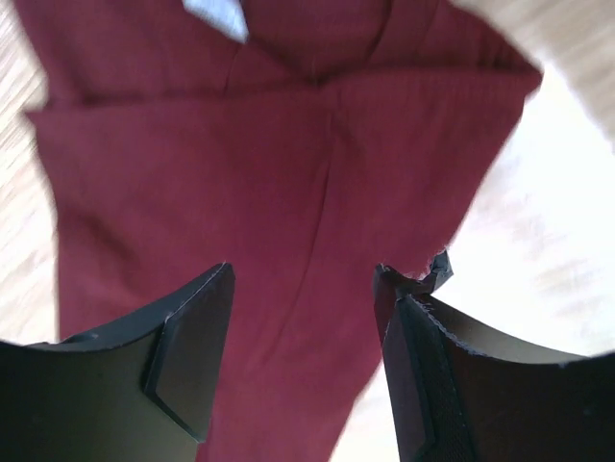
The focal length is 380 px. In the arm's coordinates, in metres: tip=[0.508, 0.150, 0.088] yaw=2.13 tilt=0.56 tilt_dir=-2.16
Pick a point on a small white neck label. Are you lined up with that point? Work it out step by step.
Small white neck label: at (223, 14)
Where the gripper would land: (332, 223)
Offset right in the image ≈ -0.056 m
Offset up in the image ≈ 0.102 m
Image right, in the arm's axes = (cos(yaw), sin(yaw)) = (cos(2.13), sin(2.13)) = (-0.531, 0.848)
Image up, in the arm's axes = (-sin(yaw), cos(yaw)) = (-0.848, -0.531)
Move = offset right × image right + offset up × image up = -0.056 × (-0.531, 0.848) + 0.102 × (-0.848, -0.531) = (-0.057, -0.102) m
Goal = tip + move = (0.508, 0.150) + (-0.057, -0.102) = (0.451, 0.048) m
Length of the move = √((-0.057)² + (-0.102)²) = 0.117 m
Lined up (within 0.02 m)? 0.117 ≥ 0.02, so no
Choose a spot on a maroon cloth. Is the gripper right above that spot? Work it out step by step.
Maroon cloth: at (323, 149)
Where the gripper would land: (332, 223)
Offset right in the image ≈ -0.006 m
Offset up in the image ≈ 0.041 m
Image right, in the arm's axes = (cos(yaw), sin(yaw)) = (cos(2.13), sin(2.13)) = (-0.531, 0.848)
Image up, in the arm's axes = (-sin(yaw), cos(yaw)) = (-0.848, -0.531)
Move = offset right × image right + offset up × image up = -0.006 × (-0.531, 0.848) + 0.041 × (-0.848, -0.531) = (-0.032, -0.027) m
Goal = tip + move = (0.508, 0.150) + (-0.032, -0.027) = (0.476, 0.123) m
Length of the move = √((-0.032)² + (-0.027)²) = 0.042 m
Lined up (within 0.02 m)? 0.042 ≥ 0.02, so no
